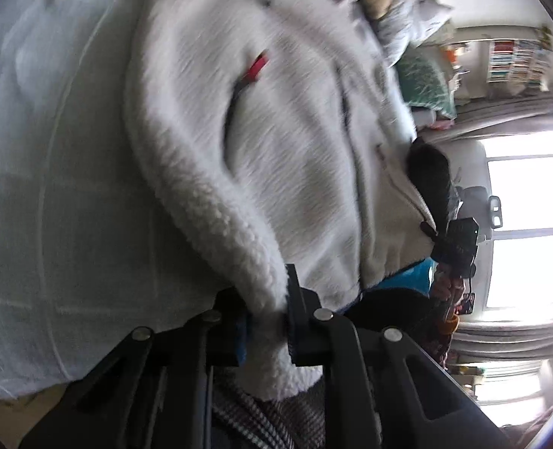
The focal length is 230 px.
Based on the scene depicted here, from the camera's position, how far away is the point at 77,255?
8.5 centimetres

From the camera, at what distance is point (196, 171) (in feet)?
0.307

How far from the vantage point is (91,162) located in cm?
9.3

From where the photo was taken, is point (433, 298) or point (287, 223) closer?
point (287, 223)

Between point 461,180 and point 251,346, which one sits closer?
point 251,346

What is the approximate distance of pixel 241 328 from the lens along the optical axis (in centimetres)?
7.7

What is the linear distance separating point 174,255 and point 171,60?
122 mm

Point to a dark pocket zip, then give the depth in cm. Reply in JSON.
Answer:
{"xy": [231, 126], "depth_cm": 15.0}

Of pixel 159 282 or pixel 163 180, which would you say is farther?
pixel 159 282

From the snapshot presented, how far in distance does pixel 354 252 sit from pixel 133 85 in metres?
0.278

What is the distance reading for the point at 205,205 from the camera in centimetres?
9.0

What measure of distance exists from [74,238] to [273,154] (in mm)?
149

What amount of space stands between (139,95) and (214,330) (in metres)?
0.115

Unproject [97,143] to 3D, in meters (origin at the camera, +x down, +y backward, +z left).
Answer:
(-0.045, -0.094, 0.099)

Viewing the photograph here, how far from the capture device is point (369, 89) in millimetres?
374

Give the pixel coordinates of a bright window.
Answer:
[529,231]

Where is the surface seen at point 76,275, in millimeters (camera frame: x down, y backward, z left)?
(27, -83, 101)

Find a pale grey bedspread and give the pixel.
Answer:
(61, 186)

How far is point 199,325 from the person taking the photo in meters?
0.072

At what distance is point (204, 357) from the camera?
0.059 metres

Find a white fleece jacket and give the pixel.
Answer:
(283, 156)

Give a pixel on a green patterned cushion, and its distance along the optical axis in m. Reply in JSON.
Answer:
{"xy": [425, 84], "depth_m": 0.687}
